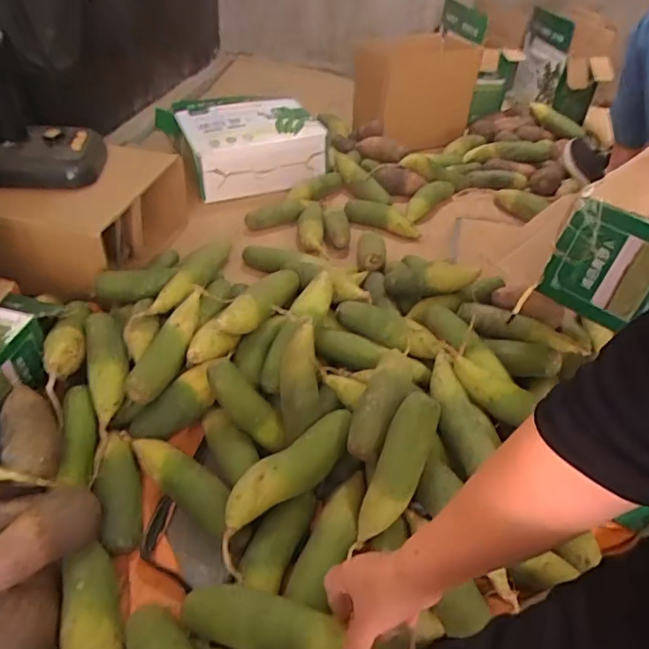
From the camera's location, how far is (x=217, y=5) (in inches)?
86.95

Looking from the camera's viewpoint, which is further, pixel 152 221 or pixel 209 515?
pixel 152 221

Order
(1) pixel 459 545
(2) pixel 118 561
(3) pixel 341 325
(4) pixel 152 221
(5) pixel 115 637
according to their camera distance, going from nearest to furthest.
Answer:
(1) pixel 459 545 → (5) pixel 115 637 → (2) pixel 118 561 → (3) pixel 341 325 → (4) pixel 152 221

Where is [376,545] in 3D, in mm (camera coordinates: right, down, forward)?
(63, 268, 636)

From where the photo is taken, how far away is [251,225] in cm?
127.4

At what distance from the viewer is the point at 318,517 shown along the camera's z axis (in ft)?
2.220

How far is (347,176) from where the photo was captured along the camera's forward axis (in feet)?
4.687

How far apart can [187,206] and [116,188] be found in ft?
0.957

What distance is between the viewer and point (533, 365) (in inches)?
33.07

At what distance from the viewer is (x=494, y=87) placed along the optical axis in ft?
6.194

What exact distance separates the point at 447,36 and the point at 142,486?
2.010 meters

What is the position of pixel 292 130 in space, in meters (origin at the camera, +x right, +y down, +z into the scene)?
(-0.086, -0.516, 1.397)

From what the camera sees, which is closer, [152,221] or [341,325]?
[341,325]

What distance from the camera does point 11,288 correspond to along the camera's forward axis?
1.039m

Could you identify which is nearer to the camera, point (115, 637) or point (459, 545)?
point (459, 545)

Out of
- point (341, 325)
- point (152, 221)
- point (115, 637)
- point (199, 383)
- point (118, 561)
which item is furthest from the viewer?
point (152, 221)

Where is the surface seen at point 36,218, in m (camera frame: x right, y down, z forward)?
(-0.525, -0.193, 0.959)

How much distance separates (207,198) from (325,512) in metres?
0.979

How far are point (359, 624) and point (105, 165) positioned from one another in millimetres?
998

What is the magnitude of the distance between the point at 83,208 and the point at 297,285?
0.462 m

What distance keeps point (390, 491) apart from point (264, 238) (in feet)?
2.591

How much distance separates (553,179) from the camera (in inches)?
57.87

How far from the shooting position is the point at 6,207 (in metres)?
0.949
